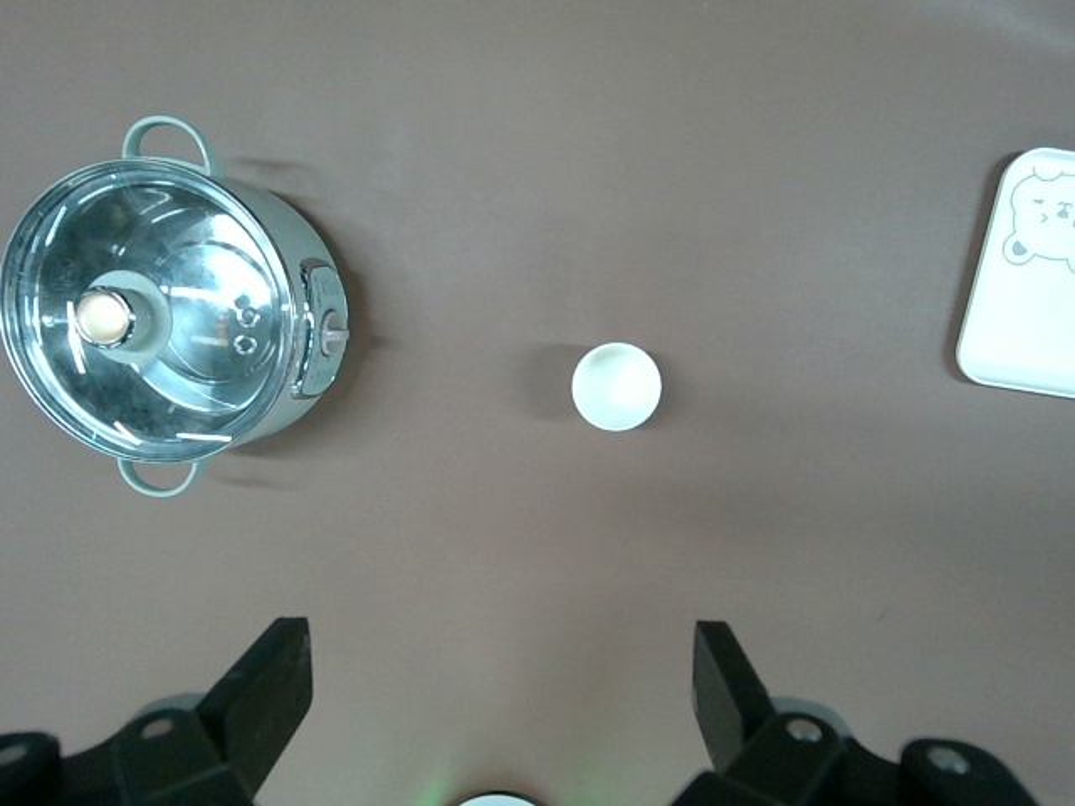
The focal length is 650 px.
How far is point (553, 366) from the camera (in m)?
0.650
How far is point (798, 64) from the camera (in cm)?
59.8
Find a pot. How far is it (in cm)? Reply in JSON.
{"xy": [229, 336], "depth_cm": 58.9}
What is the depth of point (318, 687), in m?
0.713
